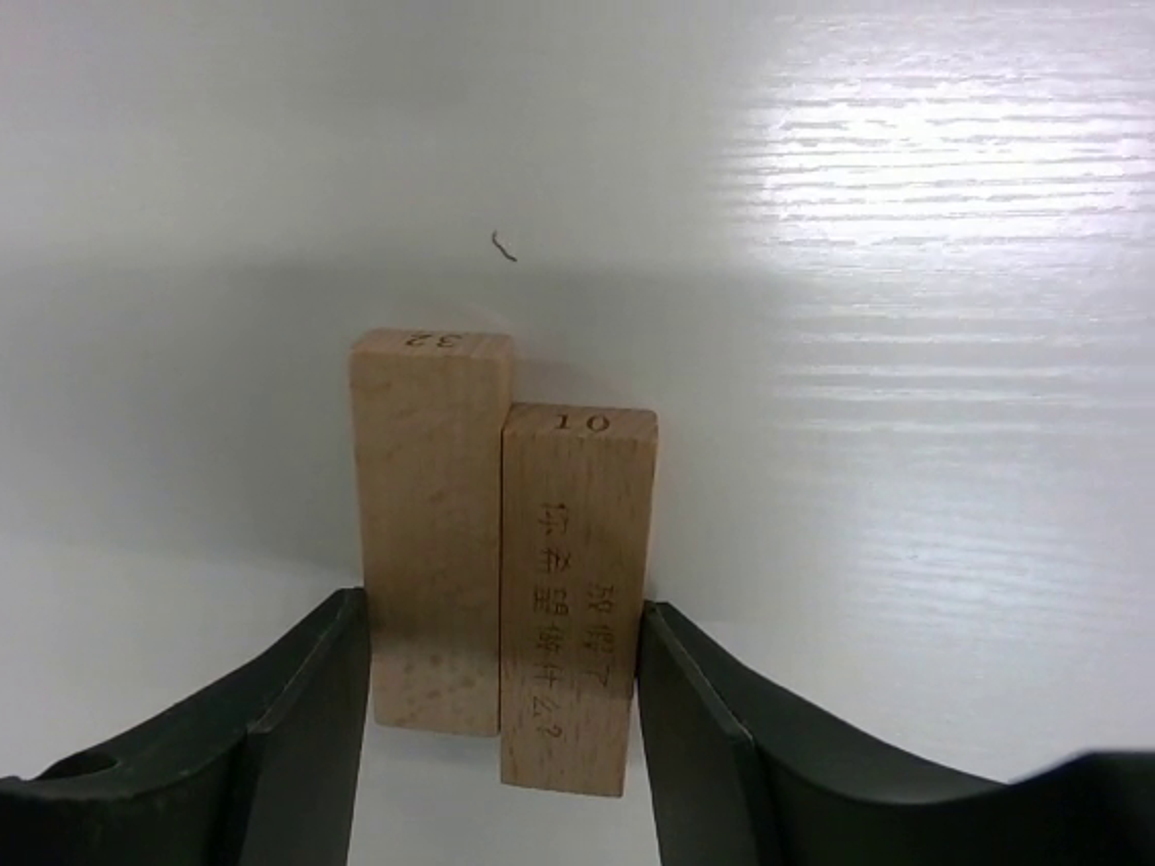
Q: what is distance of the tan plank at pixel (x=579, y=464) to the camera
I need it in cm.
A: 12.5 cm
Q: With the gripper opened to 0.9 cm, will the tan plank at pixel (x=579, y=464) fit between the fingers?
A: No
